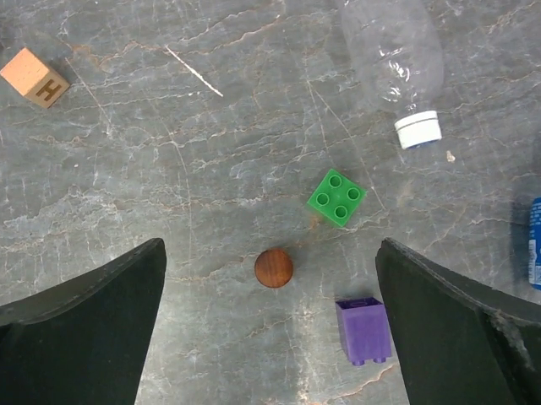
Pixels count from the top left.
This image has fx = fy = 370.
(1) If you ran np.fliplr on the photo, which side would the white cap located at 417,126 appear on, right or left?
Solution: left
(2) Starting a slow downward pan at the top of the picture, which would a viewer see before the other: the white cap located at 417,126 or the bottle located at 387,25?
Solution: the bottle
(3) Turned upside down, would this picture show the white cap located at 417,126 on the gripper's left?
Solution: yes
